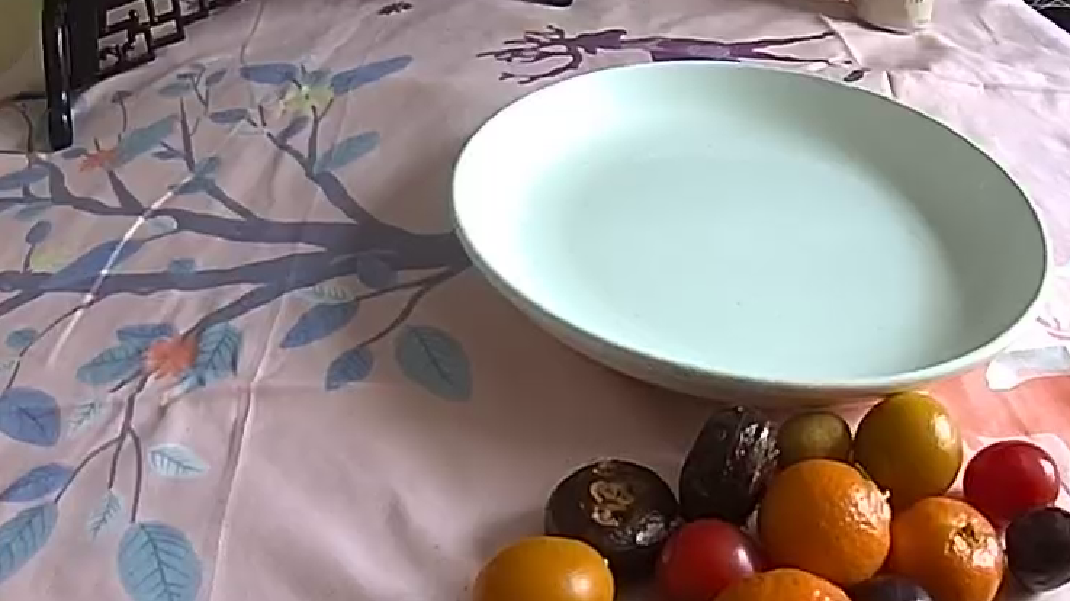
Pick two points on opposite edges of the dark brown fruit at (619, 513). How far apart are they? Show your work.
Real span ≈ 3.4 cm
Endpoints: (565, 479), (663, 542)
Span in the image = sqrt((663 - 565)^2 + (542 - 479)^2) = 117 px
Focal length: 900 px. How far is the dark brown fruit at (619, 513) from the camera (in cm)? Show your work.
Distance from the camera = focal length * real span / span in the image = 900 * 3.4 / 117 = 26.2 cm
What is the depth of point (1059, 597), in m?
0.26
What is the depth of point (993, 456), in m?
0.27
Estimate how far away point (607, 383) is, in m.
0.33
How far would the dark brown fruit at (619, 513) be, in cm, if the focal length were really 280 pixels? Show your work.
Distance from the camera = focal length * real span / span in the image = 280 * 3.4 / 117 = 8.1 cm
